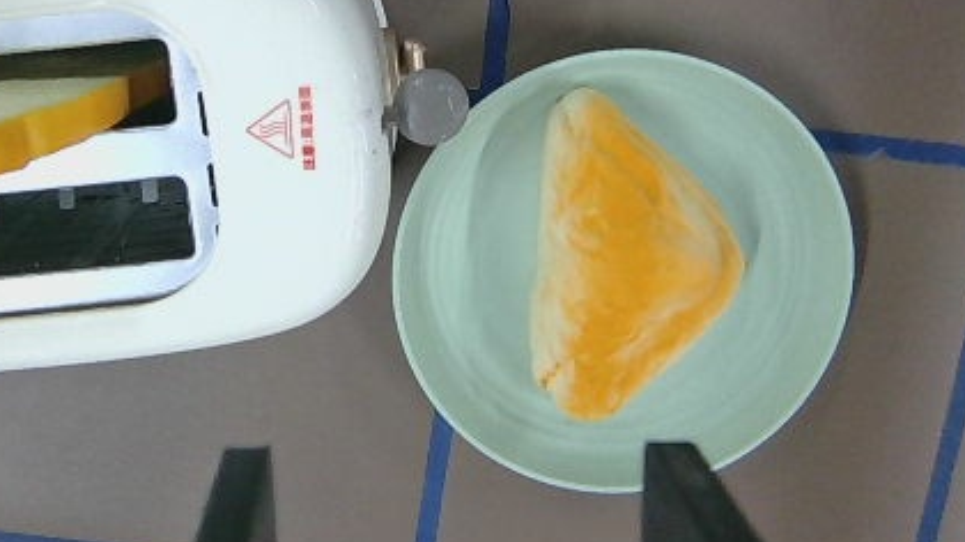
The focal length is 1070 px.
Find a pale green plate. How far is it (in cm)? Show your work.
Position in the image: (467, 230)
Endpoints: (401, 330), (844, 206)
Size in pixels = sqrt((844 - 401)**2 + (330 - 206)**2) = 460 px
True size ~ 19.8 cm
Depth = focal length * true size / size in pixels = 1070 * 19.8 / 460 = 46.1 cm
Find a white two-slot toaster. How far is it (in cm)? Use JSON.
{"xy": [221, 217], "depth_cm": 32.1}
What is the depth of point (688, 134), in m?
0.47
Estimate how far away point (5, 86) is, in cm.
31.3
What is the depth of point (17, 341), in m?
0.33
